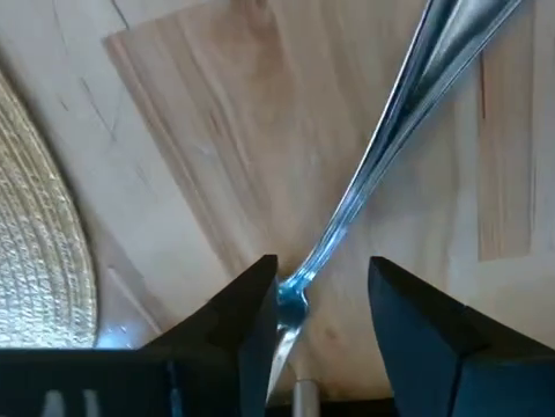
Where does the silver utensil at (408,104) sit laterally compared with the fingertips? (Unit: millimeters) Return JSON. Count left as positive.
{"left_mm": -20}

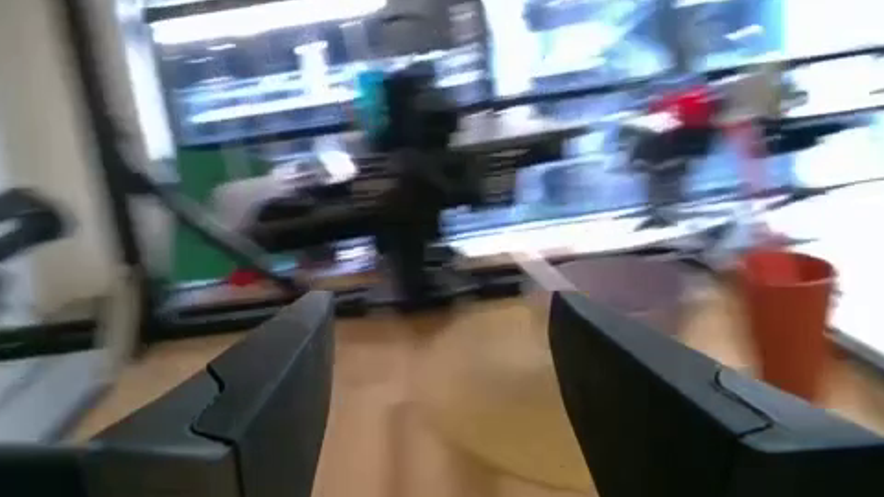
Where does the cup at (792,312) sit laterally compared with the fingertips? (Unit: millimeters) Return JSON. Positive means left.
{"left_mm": -282}

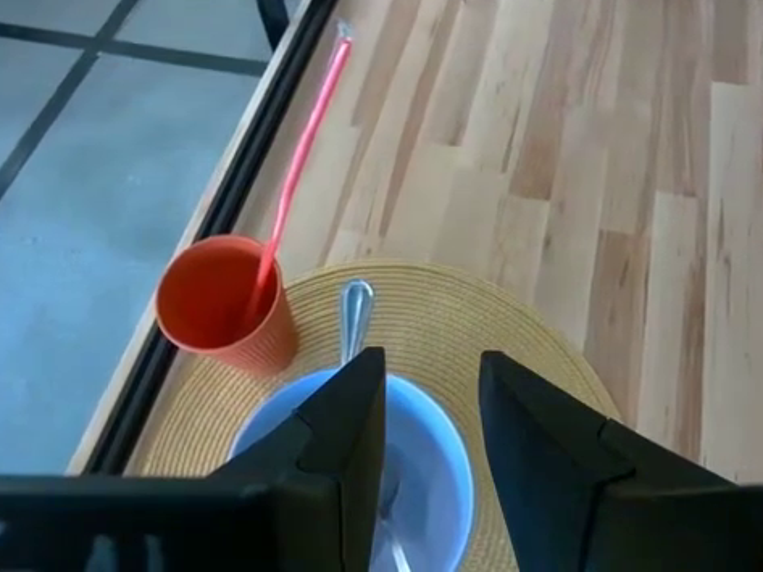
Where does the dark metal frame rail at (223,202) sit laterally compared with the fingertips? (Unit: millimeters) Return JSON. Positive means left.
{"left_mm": 170}

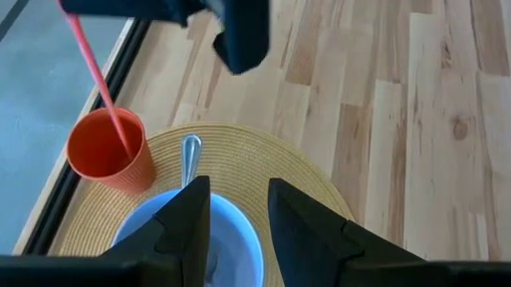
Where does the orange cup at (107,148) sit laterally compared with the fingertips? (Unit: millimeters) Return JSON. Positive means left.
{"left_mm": 143}

